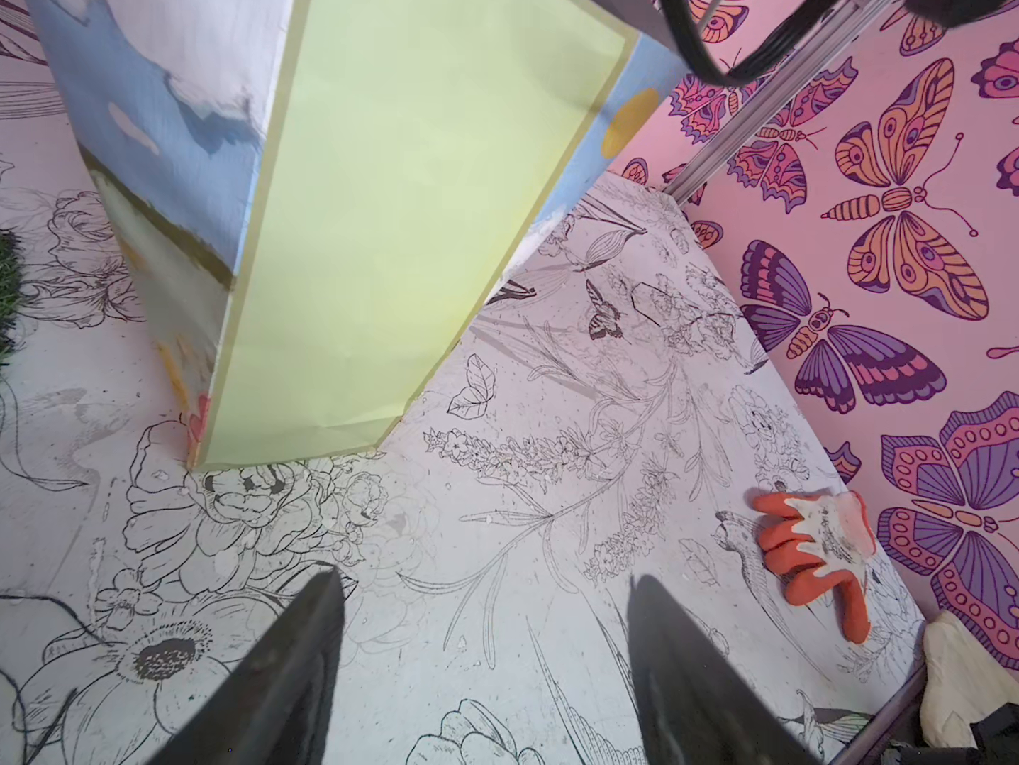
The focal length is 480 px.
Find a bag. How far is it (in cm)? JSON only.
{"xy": [419, 208], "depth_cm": 17.4}
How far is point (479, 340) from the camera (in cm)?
43.3
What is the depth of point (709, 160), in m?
0.896
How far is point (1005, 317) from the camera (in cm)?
58.4
